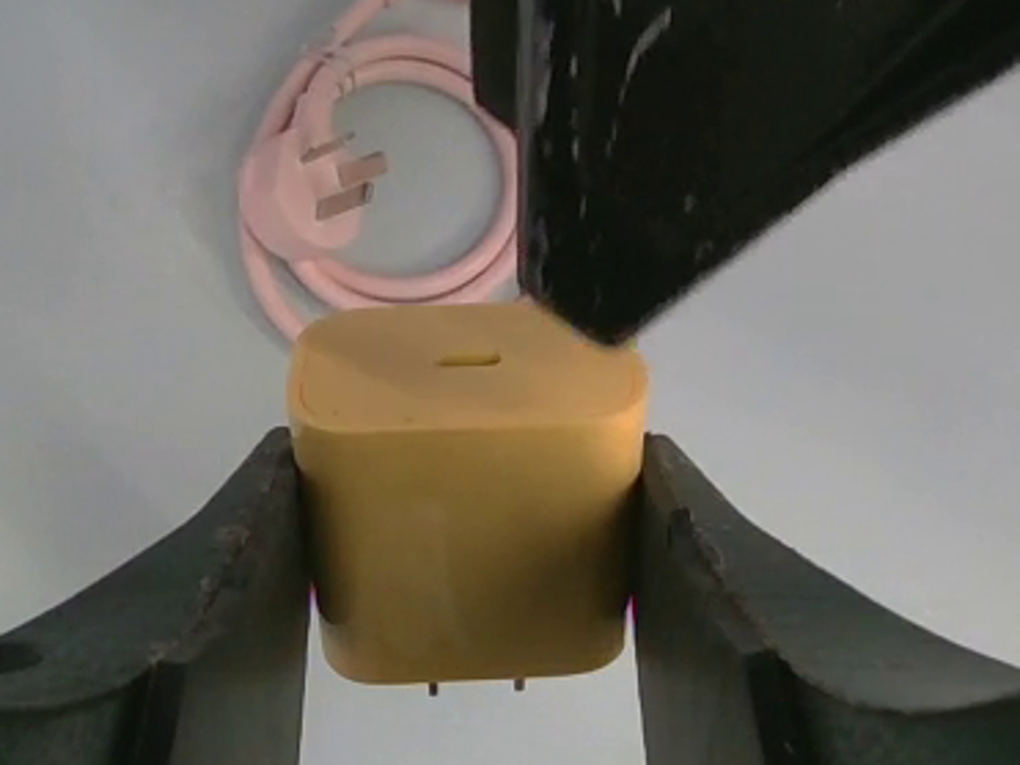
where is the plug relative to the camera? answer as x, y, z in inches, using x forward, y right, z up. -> (5.1, -0.1, -0.8)
